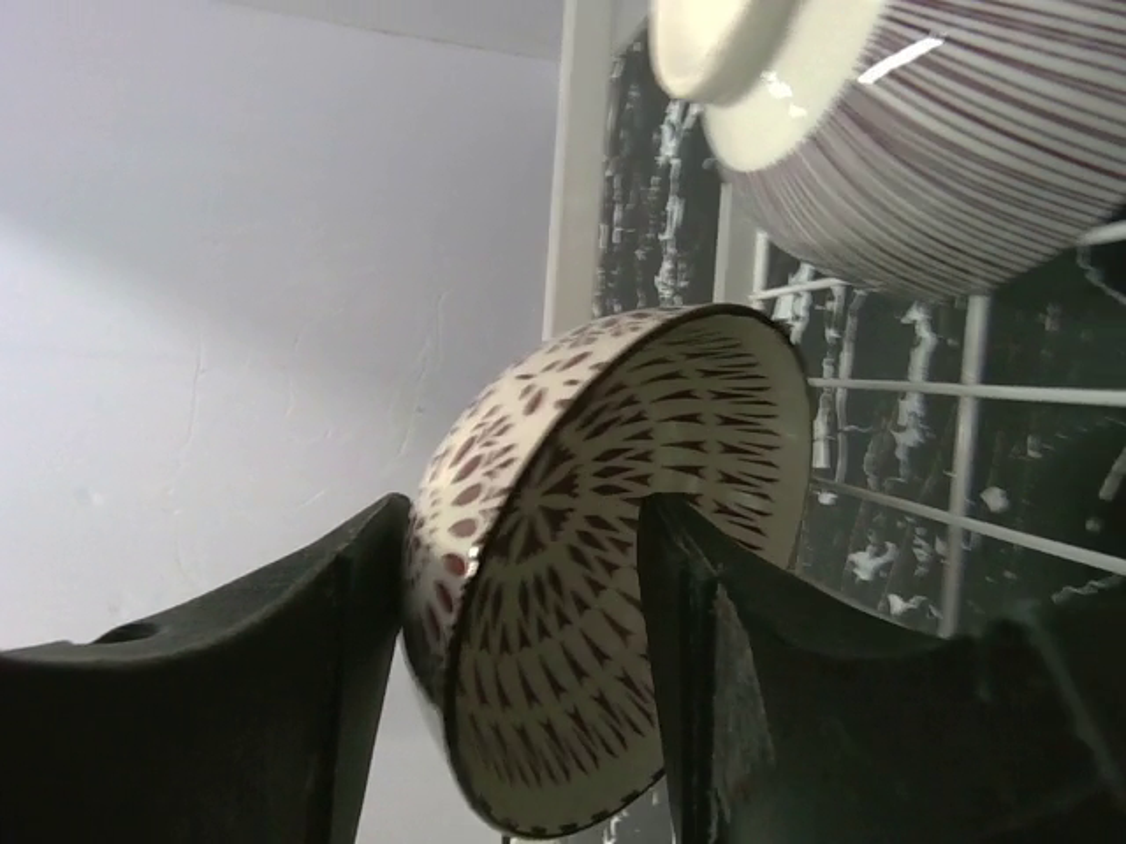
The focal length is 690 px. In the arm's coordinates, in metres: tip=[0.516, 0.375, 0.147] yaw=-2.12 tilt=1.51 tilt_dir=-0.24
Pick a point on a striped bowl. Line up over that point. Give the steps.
Striped bowl: at (924, 148)
Spot straight below the gripper: (996, 530)
Gap right in the picture ≈ 0.078 m, after correcting for the viewing angle (in raw pixels, the point is left of the landing spot)
Gap up in the picture ≈ 0.038 m
Picture right, in the arm's axes = (cos(yaw), sin(yaw)) = (cos(-2.12), sin(-2.12)) = (-0.522, -0.853)
Picture up, in the arm's axes = (-sin(yaw), cos(yaw)) = (0.853, -0.522)
Move = gap right * picture right + gap up * picture up = 0.078 * (-0.522, -0.853) + 0.038 * (0.853, -0.522) = (-0.008, -0.086) m
New position = tip + move = (0.516, 0.375) + (-0.008, -0.086) = (0.508, 0.289) m
Distance to move = sqrt((-0.008)^2 + (-0.086)^2) = 0.086 m
Already lined up (within 0.02 m)? 0.086 >= 0.02, so no
